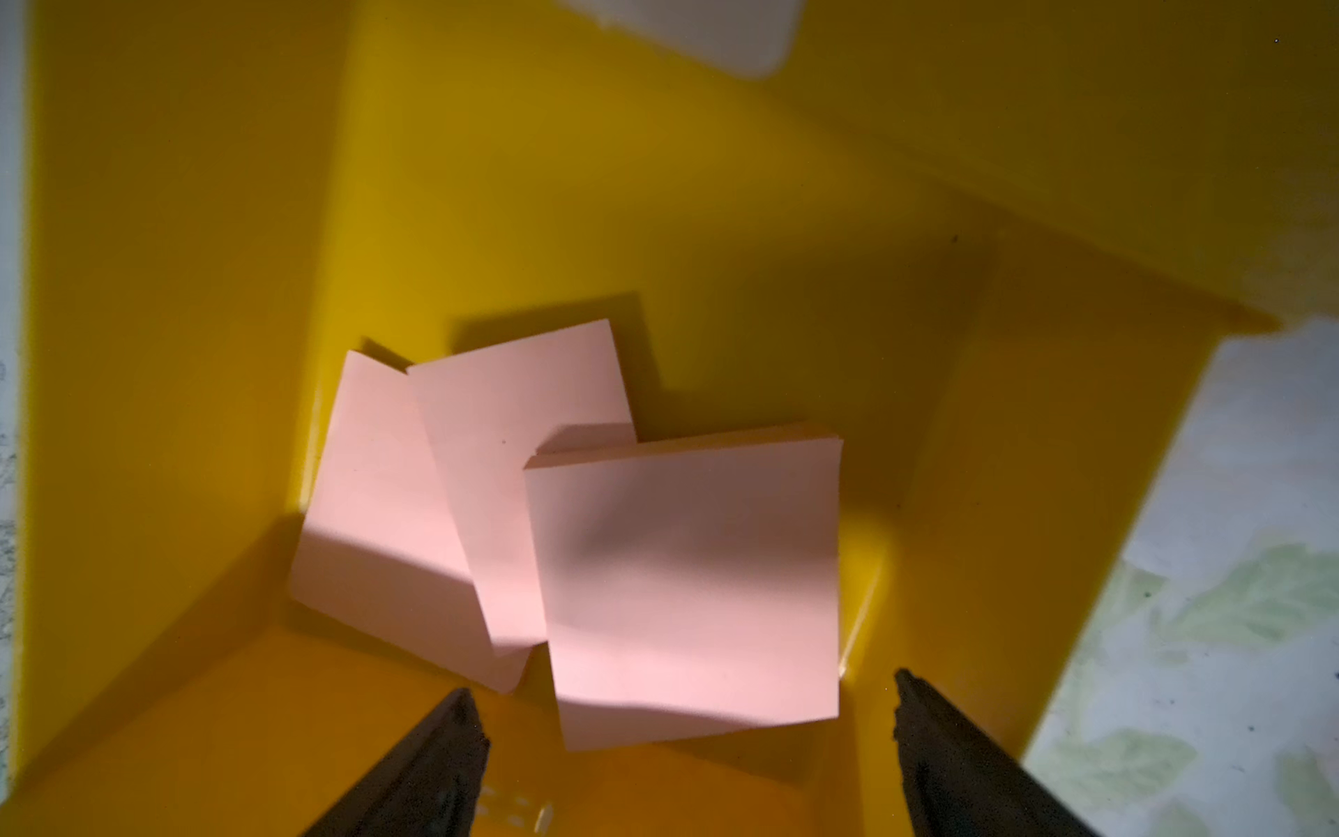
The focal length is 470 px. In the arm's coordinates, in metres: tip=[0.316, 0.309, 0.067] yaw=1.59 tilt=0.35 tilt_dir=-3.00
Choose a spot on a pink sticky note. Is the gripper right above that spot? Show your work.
Pink sticky note: at (379, 565)
Where the gripper would land: (684, 635)
Gap right in the picture ≈ -0.097 m
Gap up in the picture ≈ 0.007 m
Picture right, in the arm's axes = (cos(yaw), sin(yaw)) = (cos(1.59), sin(1.59)) = (-0.019, 1.000)
Picture up, in the arm's axes = (-sin(yaw), cos(yaw)) = (-1.000, -0.019)
Move = gap right × picture right + gap up × picture up = -0.097 × (-0.019, 1.000) + 0.007 × (-1.000, -0.019) = (-0.005, -0.097) m
New position = tip + move = (0.316, 0.309) + (-0.005, -0.097) = (0.311, 0.212) m
Distance to move = √((-0.005)² + (-0.097)²) = 0.097 m
Lined up (within 0.02 m)? 0.097 ≥ 0.02, so no
